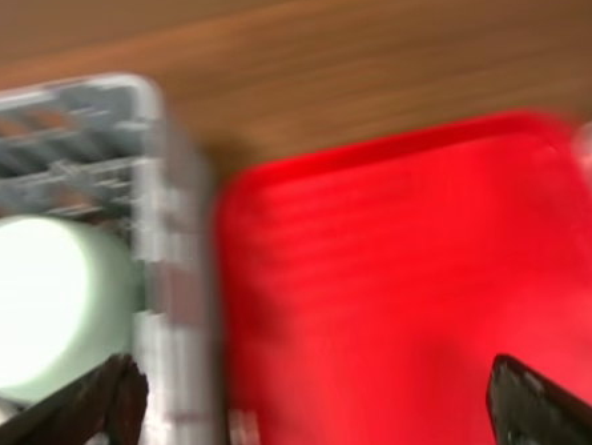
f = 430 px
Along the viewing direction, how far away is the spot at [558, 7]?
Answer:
0.404 metres
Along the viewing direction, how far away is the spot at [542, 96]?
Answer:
0.369 metres
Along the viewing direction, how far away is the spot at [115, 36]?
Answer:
0.443 metres
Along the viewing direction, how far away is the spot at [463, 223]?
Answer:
0.331 metres
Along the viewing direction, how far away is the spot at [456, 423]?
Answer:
0.280 metres
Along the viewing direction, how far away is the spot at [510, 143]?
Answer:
0.351 metres
